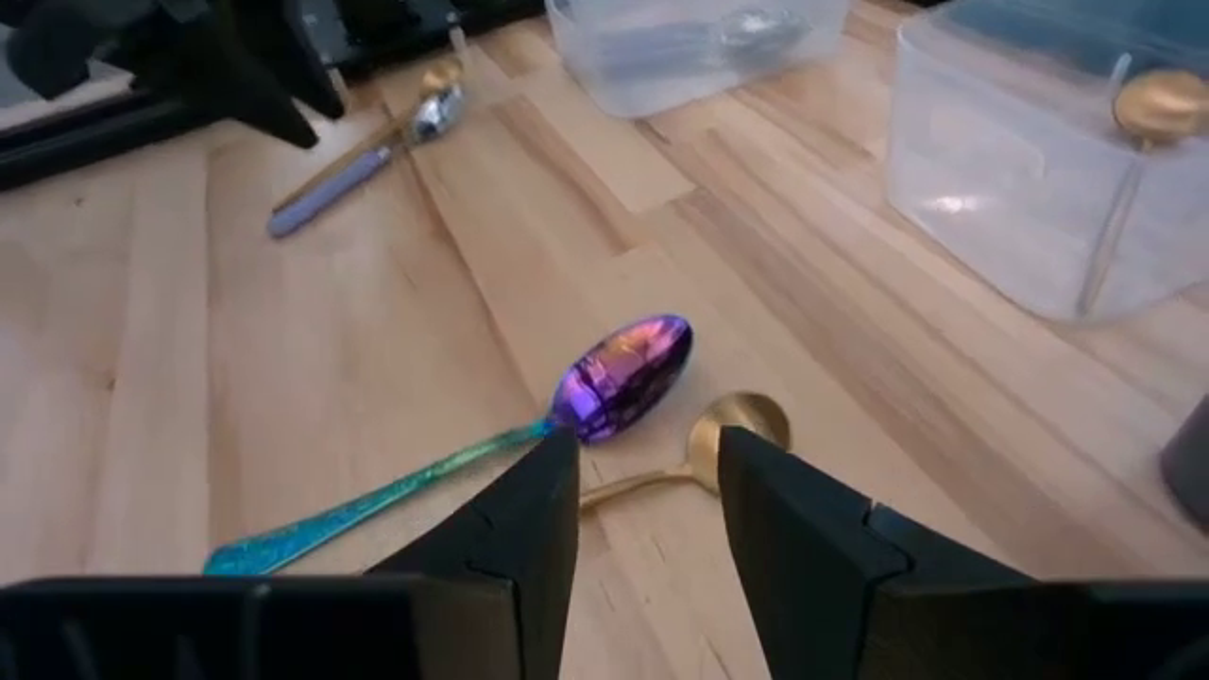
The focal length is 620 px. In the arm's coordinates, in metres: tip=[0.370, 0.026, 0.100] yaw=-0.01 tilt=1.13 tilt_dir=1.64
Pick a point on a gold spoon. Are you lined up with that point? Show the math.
Gold spoon: pixel (745, 408)
Going straight down, the gripper lands at: (692, 649)
Error right in the image: about 0.027 m
Error up in the image: about 0.074 m
Image right, in the arm's axes = (cos(yaw), sin(yaw)) = (cos(-0.01), sin(-0.01)) = (1.000, -0.010)
Image up, in the arm's axes = (-sin(yaw), cos(yaw)) = (0.010, 1.000)
Move = error right * image right + error up * image up = 0.027 * (1.000, -0.010) + 0.074 * (0.010, 1.000) = (0.028, 0.074) m
Goal = tip + move = (0.370, 0.026) + (0.028, 0.074) = (0.398, 0.100) m
Distance to move = sqrt(0.028^2 + 0.074^2) = 0.079 m
Lined up (within 0.02 m)? 0.079 >= 0.02, so no
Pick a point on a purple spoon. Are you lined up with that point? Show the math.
Purple spoon: pixel (618, 378)
Going straight down, the gripper lands at: (692, 649)
Error right in the image: about -0.017 m
Error up in the image: about 0.089 m
Image right, in the arm's axes = (cos(yaw), sin(yaw)) = (cos(-0.01), sin(-0.01)) = (1.000, -0.010)
Image up, in the arm's axes = (-sin(yaw), cos(yaw)) = (0.010, 1.000)
Move = error right * image right + error up * image up = -0.017 * (1.000, -0.010) + 0.089 * (0.010, 1.000) = (-0.016, 0.089) m
Goal = tip + move = (0.370, 0.026) + (-0.016, 0.089) = (0.354, 0.115) m
Distance to move = sqrt((-0.016)^2 + 0.089^2) = 0.090 m
Lined up (within 0.02 m)? 0.090 >= 0.02, so no
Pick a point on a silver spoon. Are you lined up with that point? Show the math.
Silver spoon: pixel (439, 112)
Going straight down, the gripper lands at: (692, 649)
Error right in the image: about -0.138 m
Error up in the image: about 0.345 m
Image right, in the arm's axes = (cos(yaw), sin(yaw)) = (cos(-0.01), sin(-0.01)) = (1.000, -0.010)
Image up, in the arm's axes = (-sin(yaw), cos(yaw)) = (0.010, 1.000)
Move = error right * image right + error up * image up = -0.138 * (1.000, -0.010) + 0.345 * (0.010, 1.000) = (-0.135, 0.346) m
Goal = tip + move = (0.370, 0.026) + (-0.135, 0.346) = (0.235, 0.372) m
Distance to move = sqrt((-0.135)^2 + 0.346^2) = 0.371 m
Lined up (within 0.02 m)? 0.371 >= 0.02, so no
